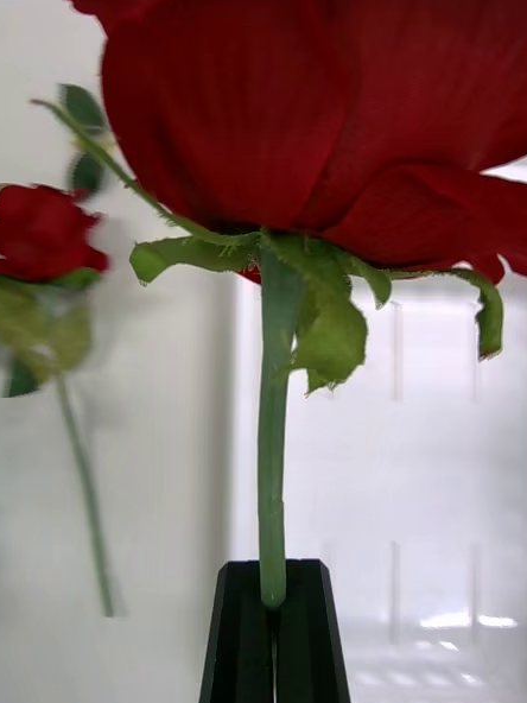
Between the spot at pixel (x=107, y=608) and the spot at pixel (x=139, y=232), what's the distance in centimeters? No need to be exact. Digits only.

29

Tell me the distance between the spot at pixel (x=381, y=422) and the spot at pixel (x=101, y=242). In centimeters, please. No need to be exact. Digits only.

25

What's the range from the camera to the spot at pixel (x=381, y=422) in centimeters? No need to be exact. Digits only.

35

